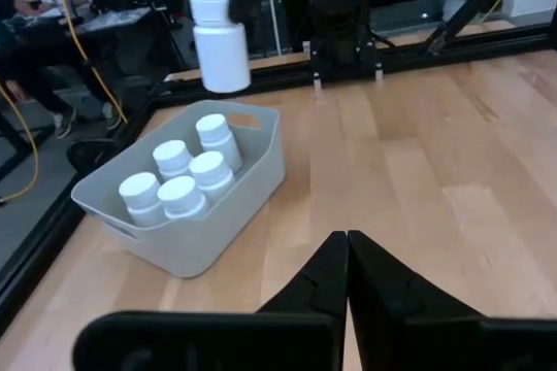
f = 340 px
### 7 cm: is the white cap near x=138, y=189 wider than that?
Nope

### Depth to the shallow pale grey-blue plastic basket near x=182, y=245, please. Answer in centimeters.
28.6 cm

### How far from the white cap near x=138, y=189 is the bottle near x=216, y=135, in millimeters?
109 mm

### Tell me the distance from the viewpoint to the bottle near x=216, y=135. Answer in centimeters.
38.5 cm

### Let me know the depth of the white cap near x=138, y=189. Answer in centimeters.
31.5 cm

